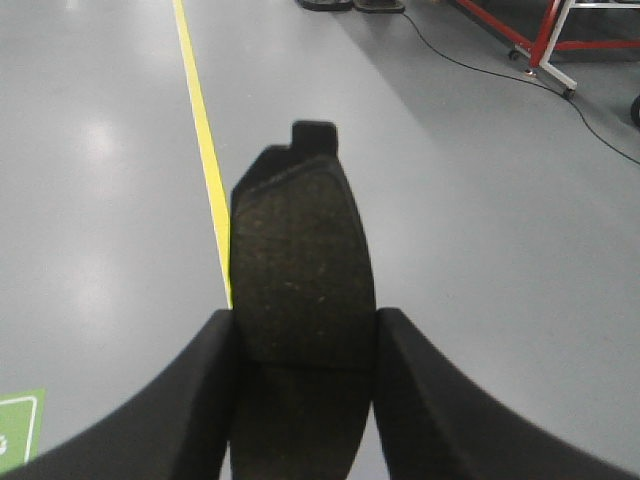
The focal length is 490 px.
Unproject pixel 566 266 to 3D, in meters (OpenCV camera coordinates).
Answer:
(0.856, 0.161, 1.646)

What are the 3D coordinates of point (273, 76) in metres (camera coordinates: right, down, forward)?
(-0.180, -0.736, 2.560)

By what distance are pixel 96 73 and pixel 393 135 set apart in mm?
1465

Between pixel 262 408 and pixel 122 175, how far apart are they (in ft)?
5.976

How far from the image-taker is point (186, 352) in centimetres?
10.5

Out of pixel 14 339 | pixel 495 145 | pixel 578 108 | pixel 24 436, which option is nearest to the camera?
pixel 24 436

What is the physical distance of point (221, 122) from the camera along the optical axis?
216.3cm

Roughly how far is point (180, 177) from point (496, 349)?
3.966 ft

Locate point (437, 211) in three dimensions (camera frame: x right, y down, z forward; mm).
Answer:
(476, -24, 1815)

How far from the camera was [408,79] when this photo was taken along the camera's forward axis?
2688 mm

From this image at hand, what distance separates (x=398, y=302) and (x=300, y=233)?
139.2 cm

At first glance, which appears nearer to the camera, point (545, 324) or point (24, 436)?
point (24, 436)

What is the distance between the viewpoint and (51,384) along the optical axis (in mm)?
1173

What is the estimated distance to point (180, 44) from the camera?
9.058 feet

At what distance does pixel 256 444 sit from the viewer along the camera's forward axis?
0.131 metres

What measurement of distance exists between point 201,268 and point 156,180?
1.602ft

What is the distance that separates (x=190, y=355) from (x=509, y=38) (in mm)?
3324

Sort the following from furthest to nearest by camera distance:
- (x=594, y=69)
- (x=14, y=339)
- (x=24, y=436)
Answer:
1. (x=594, y=69)
2. (x=14, y=339)
3. (x=24, y=436)

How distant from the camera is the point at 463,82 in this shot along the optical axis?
2.714 meters

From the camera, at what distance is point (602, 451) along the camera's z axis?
1.164m

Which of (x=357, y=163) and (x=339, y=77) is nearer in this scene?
(x=357, y=163)

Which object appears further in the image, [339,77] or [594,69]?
[594,69]

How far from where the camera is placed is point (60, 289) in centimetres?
139.0
